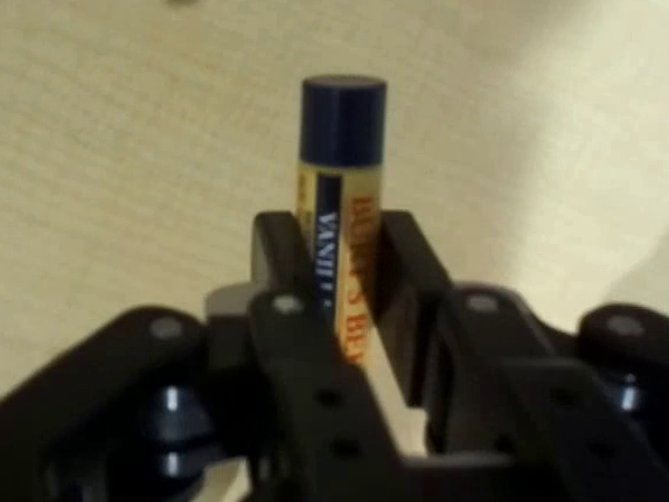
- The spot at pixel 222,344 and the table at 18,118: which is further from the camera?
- the table at 18,118
